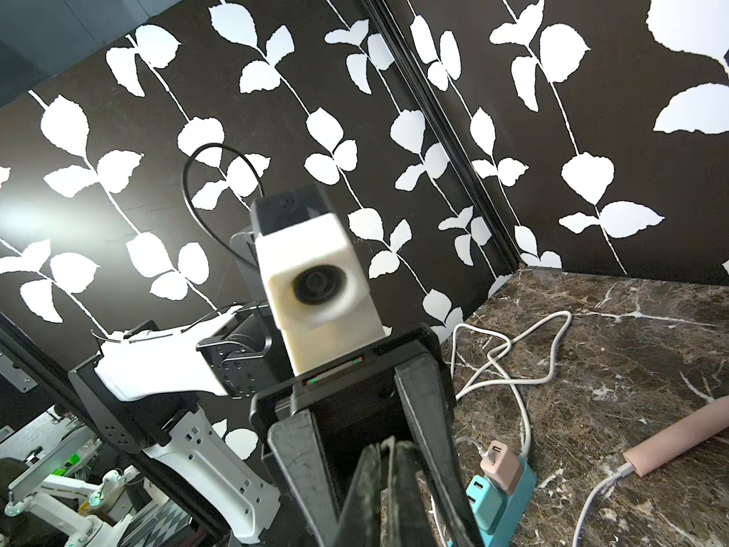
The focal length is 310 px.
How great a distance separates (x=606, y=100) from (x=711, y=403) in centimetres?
41.3

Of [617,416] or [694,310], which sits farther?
[694,310]

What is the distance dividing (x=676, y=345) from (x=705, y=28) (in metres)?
0.37

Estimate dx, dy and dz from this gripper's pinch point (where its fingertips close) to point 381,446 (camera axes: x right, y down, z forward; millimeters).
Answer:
(3, 22, 47)

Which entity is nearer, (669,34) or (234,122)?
(669,34)

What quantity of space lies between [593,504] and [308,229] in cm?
45.5

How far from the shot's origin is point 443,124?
2.638 ft

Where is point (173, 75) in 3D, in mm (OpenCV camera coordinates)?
(-389, -377, 657)

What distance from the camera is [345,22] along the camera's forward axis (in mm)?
736

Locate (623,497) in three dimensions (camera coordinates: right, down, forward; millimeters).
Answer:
(293, 236, 324)

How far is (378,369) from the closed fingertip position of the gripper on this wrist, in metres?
0.06

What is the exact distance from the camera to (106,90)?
0.63 m

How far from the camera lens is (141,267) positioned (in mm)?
667

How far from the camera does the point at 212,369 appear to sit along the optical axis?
0.27 m

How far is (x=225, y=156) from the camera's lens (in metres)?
0.69

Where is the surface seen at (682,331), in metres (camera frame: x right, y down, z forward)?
(0.470, 0.080, 0.426)

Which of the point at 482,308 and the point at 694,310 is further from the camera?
the point at 482,308

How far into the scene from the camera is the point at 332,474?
0.397 feet

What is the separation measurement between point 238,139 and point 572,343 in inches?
30.66

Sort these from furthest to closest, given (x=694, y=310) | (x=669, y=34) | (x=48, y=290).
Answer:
(x=48, y=290) → (x=694, y=310) → (x=669, y=34)

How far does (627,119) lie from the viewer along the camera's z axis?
0.46m

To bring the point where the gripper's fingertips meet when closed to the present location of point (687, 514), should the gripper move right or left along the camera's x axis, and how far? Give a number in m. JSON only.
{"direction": "right", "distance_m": 0.318}

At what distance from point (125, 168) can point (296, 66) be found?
413 millimetres

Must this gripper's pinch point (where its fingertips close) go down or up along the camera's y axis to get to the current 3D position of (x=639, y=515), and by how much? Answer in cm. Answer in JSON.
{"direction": "down", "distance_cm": 18.8}

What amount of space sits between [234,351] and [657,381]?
532 mm

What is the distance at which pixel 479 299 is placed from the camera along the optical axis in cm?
89.0

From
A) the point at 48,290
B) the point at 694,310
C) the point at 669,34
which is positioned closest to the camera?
the point at 669,34
